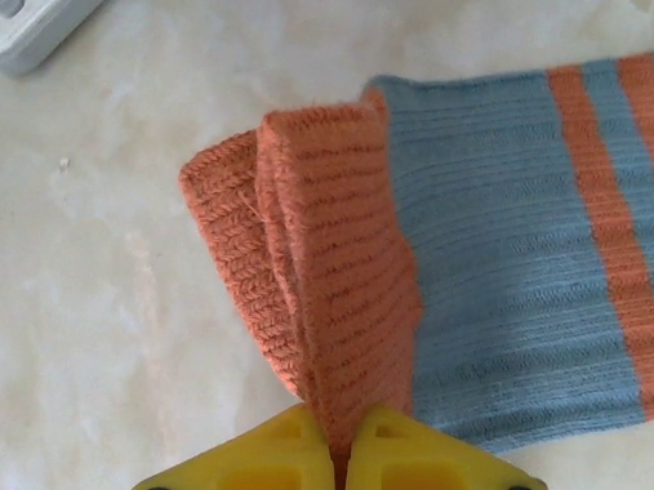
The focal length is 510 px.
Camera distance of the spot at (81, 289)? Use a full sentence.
Looking through the camera, the spot at (81, 289) is about 5.7 in away.
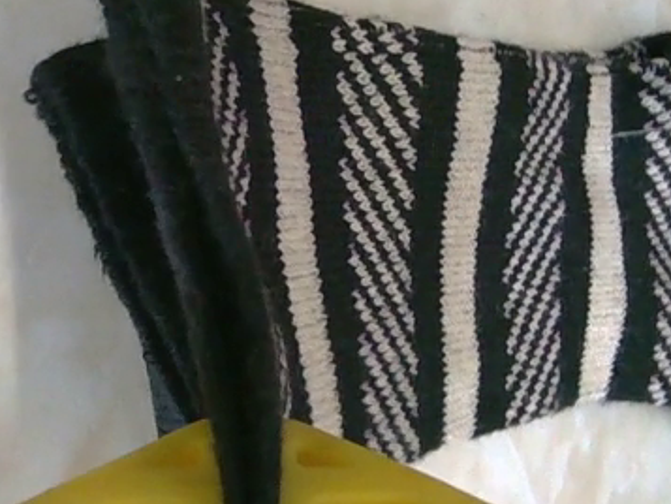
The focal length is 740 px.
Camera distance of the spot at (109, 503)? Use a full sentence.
Looking through the camera, the spot at (109, 503) is about 2.8 in away.
